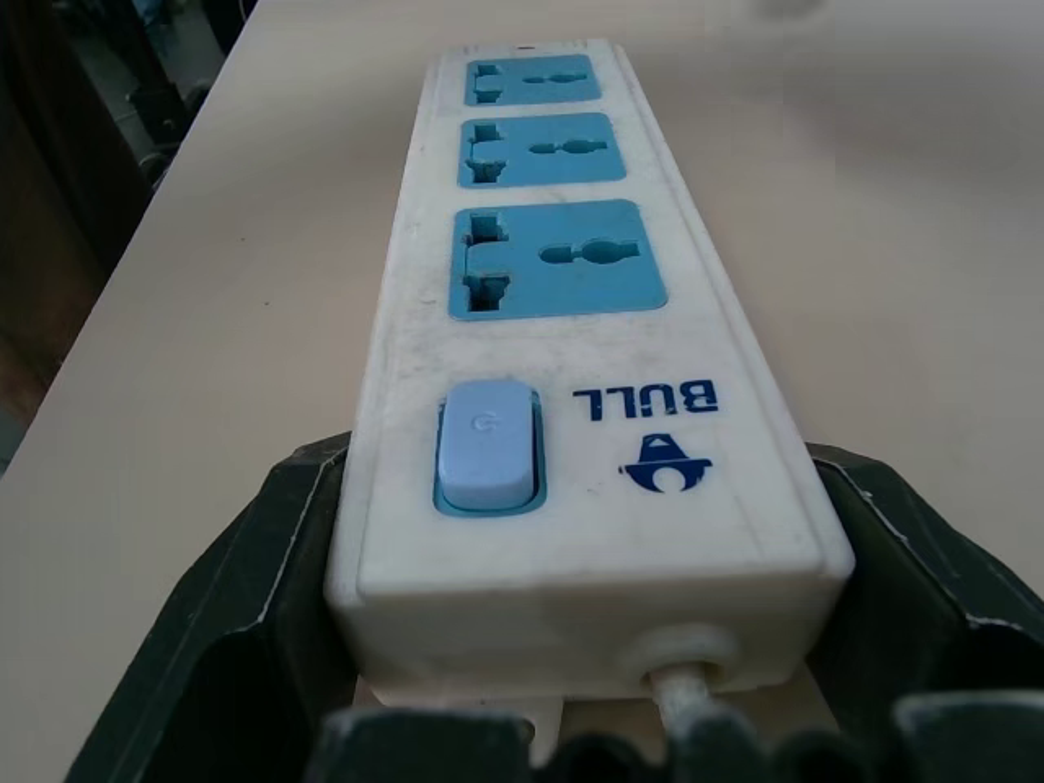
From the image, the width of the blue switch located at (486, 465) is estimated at 1.1 cm.
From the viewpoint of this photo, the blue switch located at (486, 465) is 7.0 cm away.
